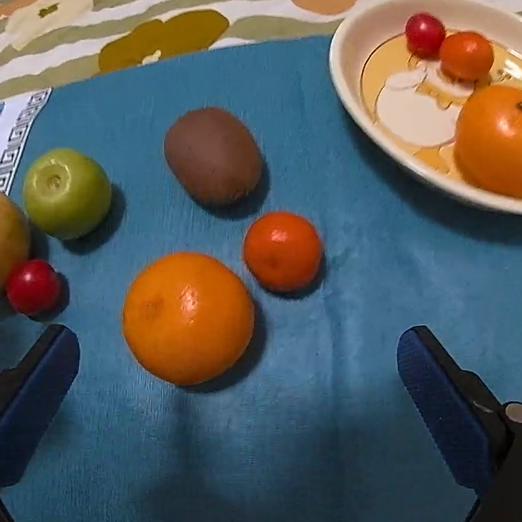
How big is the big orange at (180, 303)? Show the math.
Physical size ~ 5.5 cm
Endpoints: (158, 259), (216, 375)
Size in the image = sqrt((216 - 158)**2 + (375 - 259)**2) = 130 px
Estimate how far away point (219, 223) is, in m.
0.21
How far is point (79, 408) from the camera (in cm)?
17.7
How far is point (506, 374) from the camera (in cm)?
14.1
